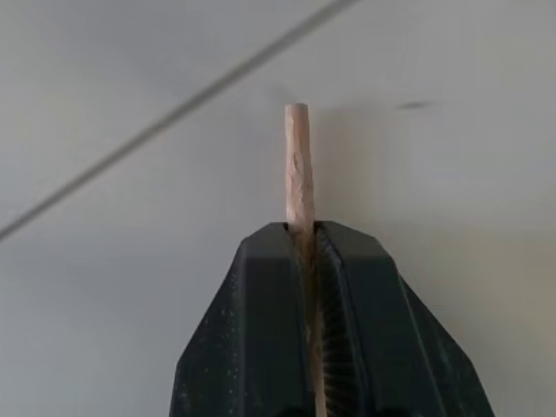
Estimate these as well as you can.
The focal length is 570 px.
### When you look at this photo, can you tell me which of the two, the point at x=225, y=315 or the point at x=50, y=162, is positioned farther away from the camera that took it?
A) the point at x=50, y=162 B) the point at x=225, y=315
A

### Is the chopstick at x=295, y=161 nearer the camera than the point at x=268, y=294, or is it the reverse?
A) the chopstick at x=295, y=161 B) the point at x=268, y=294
B

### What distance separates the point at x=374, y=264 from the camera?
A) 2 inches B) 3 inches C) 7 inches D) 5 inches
B

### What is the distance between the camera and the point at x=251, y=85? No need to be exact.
5 inches

